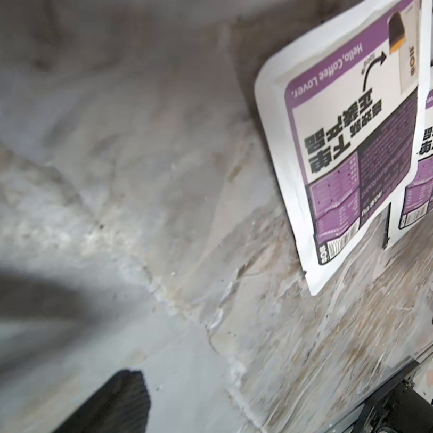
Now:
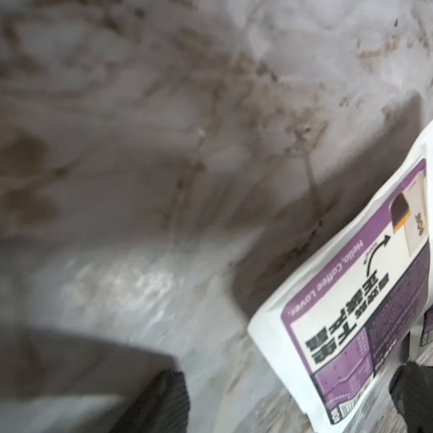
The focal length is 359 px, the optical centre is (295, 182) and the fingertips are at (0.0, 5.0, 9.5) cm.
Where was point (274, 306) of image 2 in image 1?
[279, 79]
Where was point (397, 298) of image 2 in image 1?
[386, 138]
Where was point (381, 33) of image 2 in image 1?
out of view
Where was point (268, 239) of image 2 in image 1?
[275, 11]
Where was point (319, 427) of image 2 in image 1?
[307, 265]
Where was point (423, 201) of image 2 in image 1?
[417, 34]
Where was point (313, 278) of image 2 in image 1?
[316, 65]
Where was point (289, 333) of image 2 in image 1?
[290, 120]
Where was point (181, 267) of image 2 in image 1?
out of view
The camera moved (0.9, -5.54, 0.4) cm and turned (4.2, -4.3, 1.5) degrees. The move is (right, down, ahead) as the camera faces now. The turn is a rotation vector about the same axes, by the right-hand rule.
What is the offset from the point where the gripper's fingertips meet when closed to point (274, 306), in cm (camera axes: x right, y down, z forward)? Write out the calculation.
Match in image 1: (279, 79)
Lens distortion: small
Without the rotation = (279, 79) rotated by (-4.2, 4.3, -1.5) degrees = (304, 107)
Shift in y = 107 - 306 = -199 px
Pixels from centre = 107 - 182 = -75 px
Depth = (focal length × move down - pixels from centre × move ahead) / shift = (359 × (-5.54) - (-75) × 0.4) / (-199) = (-1988.86 - (-30)) / (-199) = -1958.86 / (-199) = 9.8 cm
Right of the camera ≈ -0.6 cm
Down from the camera ≈ 3.2 cm
From the fingertips = (right, down, depth) - fingertips = (-0.6, 3.2, 9.8) - (0.0, 5.0, 9.5) = (-0.6, -1.8, 0.3) cm
Between the fingers? maybe
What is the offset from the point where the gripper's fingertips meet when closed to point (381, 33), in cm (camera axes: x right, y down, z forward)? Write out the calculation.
Match in image 1: out of view, so can't triangulate
Depth by eye ≈ 11.1 cm
Right of the camera ≈ 2.7 cm
Down from the camera ≈ -4.3 cm
From the fingertips = (right, down, depth) - fingertips = (2.7, -4.3, 11.1) - (0.0, 5.0, 9.5) = (2.7, -9.3, 1.6) cm
Between the fingers? no
